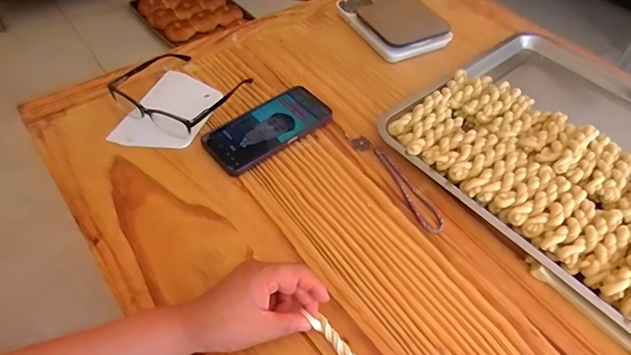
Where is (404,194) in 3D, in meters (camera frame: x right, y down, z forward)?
(0.102, 0.020, 0.479)

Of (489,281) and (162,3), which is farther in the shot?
(162,3)

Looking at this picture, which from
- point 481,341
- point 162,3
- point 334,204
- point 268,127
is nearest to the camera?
point 481,341

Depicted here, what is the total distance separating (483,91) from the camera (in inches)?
21.88

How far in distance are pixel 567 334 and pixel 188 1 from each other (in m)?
1.88

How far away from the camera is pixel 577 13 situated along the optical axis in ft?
5.86

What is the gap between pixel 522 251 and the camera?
1.425ft

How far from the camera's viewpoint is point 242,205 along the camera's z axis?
1.523 ft

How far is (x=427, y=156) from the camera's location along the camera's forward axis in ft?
1.62

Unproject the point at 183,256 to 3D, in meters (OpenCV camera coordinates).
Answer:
(-0.135, 0.081, 0.426)

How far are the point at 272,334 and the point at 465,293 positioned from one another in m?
0.19

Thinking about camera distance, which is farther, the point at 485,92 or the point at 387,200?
the point at 485,92

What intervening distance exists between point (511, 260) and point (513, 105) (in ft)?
0.71

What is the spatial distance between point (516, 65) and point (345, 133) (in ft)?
1.00

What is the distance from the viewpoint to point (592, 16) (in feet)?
5.81

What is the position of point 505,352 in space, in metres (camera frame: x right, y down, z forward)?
(0.173, 0.159, 0.379)

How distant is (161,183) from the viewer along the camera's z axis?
48.3 cm

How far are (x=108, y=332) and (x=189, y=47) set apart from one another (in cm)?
45.1

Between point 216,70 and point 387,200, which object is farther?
point 216,70

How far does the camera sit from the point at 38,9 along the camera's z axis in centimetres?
187.3

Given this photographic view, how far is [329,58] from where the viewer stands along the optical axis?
2.084ft

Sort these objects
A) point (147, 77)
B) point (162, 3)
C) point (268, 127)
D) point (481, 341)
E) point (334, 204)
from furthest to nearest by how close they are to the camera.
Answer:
point (162, 3), point (147, 77), point (268, 127), point (334, 204), point (481, 341)

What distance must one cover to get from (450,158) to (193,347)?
1.095 feet
